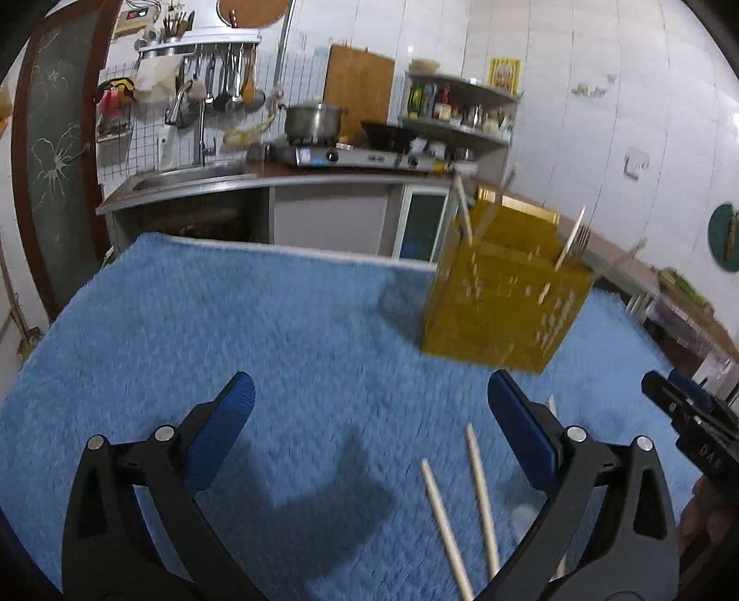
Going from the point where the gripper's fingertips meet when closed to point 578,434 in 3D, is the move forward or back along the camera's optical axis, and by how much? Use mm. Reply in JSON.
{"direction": "back", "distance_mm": 71}

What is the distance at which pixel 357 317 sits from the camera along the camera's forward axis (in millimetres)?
323

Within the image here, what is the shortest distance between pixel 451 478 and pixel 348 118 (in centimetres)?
166.1

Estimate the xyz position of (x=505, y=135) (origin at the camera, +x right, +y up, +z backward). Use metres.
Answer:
(0.851, 1.002, -1.443)

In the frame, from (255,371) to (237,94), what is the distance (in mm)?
1287

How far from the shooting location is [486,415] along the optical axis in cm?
23.0

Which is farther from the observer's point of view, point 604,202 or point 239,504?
point 604,202

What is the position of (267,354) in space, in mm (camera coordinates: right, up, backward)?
(-96, -56, -254)

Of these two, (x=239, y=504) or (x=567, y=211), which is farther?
(x=567, y=211)

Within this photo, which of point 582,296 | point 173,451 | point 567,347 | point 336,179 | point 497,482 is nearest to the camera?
point 173,451

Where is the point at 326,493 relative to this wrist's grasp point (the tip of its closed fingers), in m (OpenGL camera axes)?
(-0.029, -0.100, -0.027)

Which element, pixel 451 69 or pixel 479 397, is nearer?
pixel 479 397

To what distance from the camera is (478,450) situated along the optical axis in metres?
0.199

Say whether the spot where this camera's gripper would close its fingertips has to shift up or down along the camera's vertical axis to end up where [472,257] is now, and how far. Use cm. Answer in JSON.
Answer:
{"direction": "up", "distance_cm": 6.6}

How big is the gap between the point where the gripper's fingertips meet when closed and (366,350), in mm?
154

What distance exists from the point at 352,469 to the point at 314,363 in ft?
0.354

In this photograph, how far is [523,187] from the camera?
1.522 metres

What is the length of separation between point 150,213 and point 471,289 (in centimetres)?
99.1

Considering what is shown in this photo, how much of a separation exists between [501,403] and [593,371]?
0.335m

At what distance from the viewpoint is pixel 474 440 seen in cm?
20.4

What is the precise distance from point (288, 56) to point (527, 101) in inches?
56.16

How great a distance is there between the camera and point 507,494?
163mm

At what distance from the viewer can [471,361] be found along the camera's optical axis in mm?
285

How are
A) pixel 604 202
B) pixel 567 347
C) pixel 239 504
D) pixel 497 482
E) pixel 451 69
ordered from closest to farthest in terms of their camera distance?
pixel 239 504 → pixel 497 482 → pixel 567 347 → pixel 604 202 → pixel 451 69

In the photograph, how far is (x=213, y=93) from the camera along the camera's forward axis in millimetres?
915

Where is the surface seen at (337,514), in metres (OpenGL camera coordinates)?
(-0.021, -0.144, -0.146)

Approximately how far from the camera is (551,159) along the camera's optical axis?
1308mm
